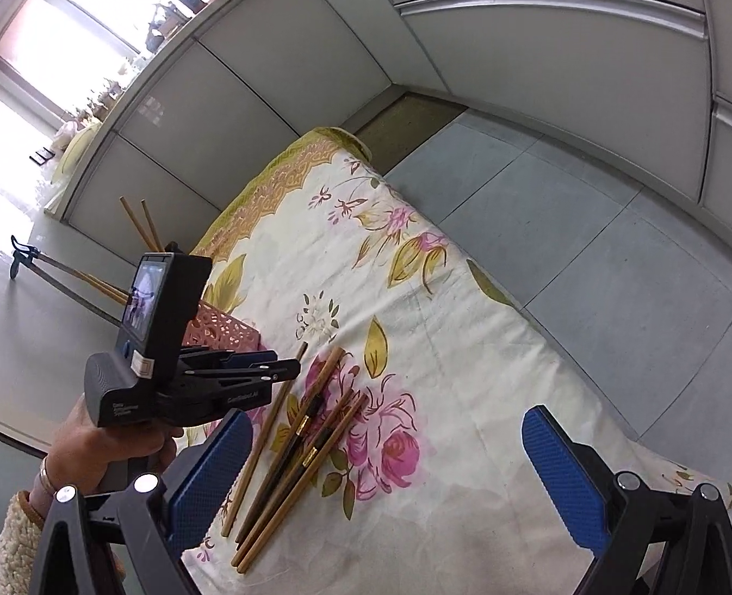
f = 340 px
The spot at pixel 262,338 has a depth from the camera of 0.385 m.
The spot at pixel 166,210 has a depth from the camera of 1.055 m.
The spot at pixel 304,119 has a depth from the camera of 1.075 m.
The spot at pixel 413,255 has a depth from the camera of 0.295 m.
The spot at pixel 457,396 has a depth from the camera of 0.211 m.
